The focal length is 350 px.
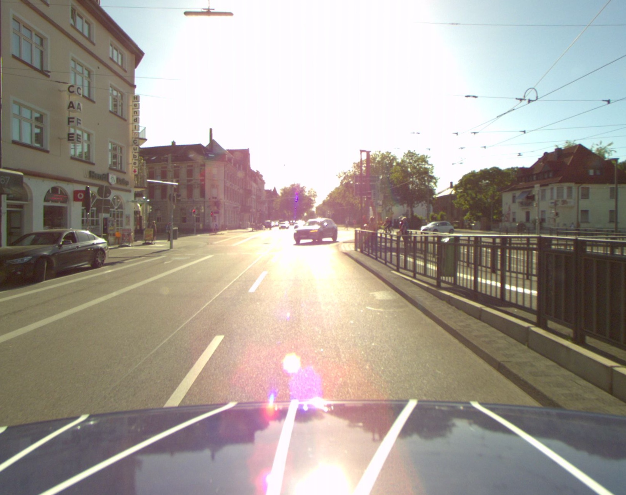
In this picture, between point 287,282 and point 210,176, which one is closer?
point 287,282

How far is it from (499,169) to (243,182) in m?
51.8

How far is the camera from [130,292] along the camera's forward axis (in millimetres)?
8478

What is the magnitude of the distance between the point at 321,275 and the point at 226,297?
3.54 metres

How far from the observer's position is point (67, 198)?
18.3 m

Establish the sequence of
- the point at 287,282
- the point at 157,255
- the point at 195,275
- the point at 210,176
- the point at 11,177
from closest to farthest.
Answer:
1. the point at 287,282
2. the point at 195,275
3. the point at 11,177
4. the point at 157,255
5. the point at 210,176

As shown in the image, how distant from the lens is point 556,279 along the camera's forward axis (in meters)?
3.60

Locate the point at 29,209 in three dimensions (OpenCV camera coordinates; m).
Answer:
(-13.46, -1.84, 15.82)

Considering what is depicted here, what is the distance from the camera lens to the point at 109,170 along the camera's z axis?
22.1 metres

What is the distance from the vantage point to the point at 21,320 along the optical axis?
6.23 m

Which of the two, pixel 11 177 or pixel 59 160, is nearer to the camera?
pixel 11 177

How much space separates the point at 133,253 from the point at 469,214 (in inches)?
2886

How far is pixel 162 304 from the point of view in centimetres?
724

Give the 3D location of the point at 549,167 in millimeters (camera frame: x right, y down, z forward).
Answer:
(36125, -12448, 55173)

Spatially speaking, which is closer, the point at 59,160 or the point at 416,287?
the point at 416,287

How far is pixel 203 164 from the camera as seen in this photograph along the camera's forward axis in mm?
54202

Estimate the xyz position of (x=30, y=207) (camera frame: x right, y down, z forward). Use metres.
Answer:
(-13.45, -1.90, 15.82)

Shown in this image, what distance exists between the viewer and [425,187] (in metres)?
76.2

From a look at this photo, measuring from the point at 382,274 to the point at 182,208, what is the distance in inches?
2048

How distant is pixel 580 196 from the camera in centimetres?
5210

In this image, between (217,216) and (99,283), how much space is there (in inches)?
1867

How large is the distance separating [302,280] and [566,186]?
2212 inches

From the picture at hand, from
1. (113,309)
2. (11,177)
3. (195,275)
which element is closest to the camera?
(113,309)
